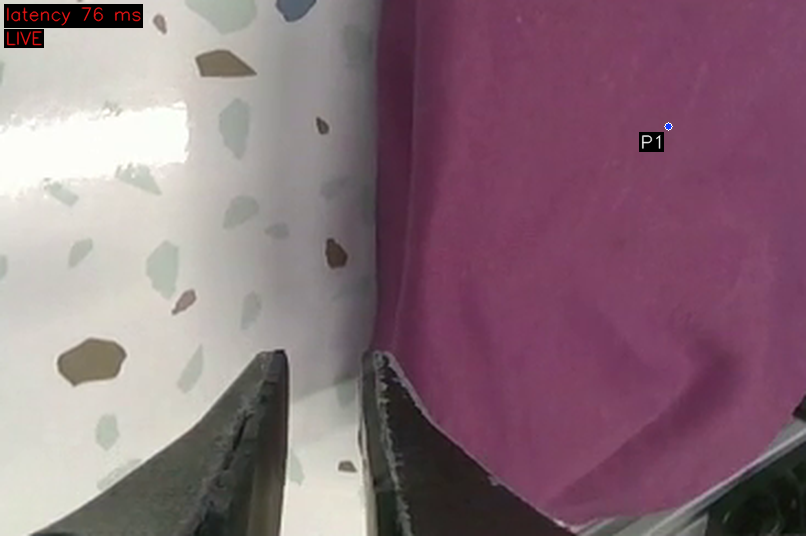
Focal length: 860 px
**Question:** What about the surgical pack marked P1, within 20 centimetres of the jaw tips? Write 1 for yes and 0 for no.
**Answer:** 1

